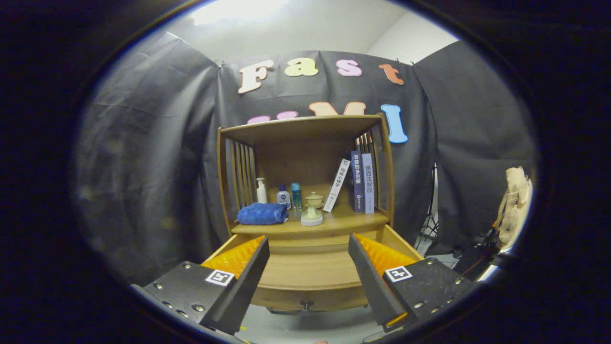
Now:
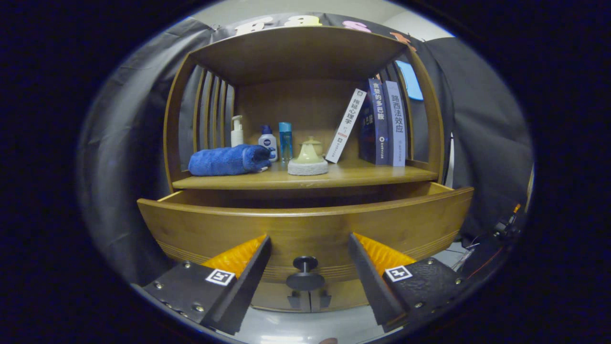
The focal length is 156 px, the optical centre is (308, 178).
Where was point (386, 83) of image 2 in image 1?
[363, 155]
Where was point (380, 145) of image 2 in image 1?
[357, 200]
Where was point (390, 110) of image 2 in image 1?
[364, 177]
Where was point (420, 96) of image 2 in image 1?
[401, 139]
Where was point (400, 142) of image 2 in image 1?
[370, 198]
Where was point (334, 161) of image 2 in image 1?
[329, 211]
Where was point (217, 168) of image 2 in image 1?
[259, 221]
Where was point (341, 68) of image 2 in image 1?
[333, 135]
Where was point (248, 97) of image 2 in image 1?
[264, 155]
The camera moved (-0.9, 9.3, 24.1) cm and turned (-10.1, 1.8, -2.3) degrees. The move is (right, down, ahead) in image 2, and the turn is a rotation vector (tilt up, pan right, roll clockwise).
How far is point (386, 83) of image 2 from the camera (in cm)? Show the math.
Match in image 1: (363, 155)
Lens distortion: too large to triangulate
Estimated depth ≈ 28.0 cm
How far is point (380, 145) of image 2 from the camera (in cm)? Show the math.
Match in image 1: (357, 200)
Lens distortion: too large to triangulate
Estimated depth ≈ 35.1 cm
